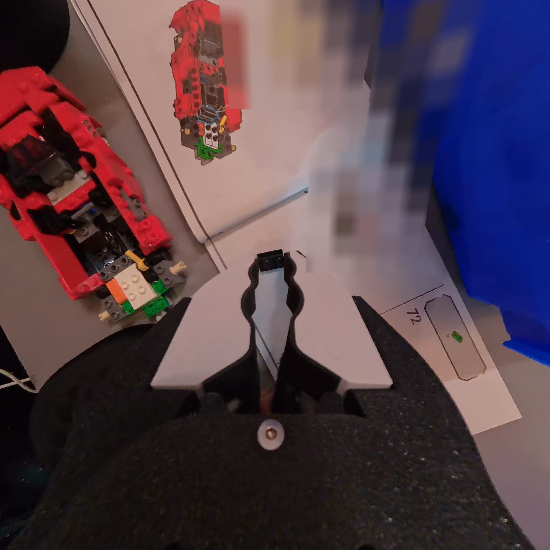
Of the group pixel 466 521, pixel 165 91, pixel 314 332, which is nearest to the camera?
pixel 466 521

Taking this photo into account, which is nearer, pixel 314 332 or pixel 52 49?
pixel 314 332

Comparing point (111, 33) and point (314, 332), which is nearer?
point (314, 332)

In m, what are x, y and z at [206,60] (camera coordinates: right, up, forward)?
(-0.042, 0.131, 0.141)

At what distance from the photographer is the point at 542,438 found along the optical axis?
142mm

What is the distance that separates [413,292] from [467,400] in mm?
75

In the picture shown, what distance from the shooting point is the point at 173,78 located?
143 millimetres

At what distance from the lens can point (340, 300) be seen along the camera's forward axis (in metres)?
0.09

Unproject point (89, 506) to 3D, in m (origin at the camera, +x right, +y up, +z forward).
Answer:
(-0.033, -0.041, 0.040)

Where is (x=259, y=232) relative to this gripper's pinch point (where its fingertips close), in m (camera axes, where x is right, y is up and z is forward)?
(-0.009, 0.017, 0.003)

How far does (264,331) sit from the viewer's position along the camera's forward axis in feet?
0.49

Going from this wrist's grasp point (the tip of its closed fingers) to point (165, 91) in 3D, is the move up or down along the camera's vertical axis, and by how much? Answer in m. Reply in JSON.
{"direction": "up", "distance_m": 0.104}

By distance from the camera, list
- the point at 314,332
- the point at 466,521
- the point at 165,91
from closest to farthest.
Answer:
the point at 466,521 → the point at 314,332 → the point at 165,91

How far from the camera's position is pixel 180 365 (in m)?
0.07

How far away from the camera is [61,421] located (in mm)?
144

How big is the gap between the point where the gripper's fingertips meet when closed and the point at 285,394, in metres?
0.09

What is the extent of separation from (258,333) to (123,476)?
0.11 metres

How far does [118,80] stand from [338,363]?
205 millimetres

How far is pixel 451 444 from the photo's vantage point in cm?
5.1

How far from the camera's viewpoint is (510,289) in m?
0.10

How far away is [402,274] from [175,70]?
18.9 centimetres

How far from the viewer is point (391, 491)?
4.2cm

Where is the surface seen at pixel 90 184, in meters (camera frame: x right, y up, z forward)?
(-0.110, 0.054, 0.138)

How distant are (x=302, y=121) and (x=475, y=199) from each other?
101 mm

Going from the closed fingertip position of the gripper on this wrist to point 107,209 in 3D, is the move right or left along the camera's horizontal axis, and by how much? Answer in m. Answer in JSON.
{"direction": "left", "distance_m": 0.105}

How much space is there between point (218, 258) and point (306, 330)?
90 millimetres

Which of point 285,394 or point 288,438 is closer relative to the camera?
point 288,438
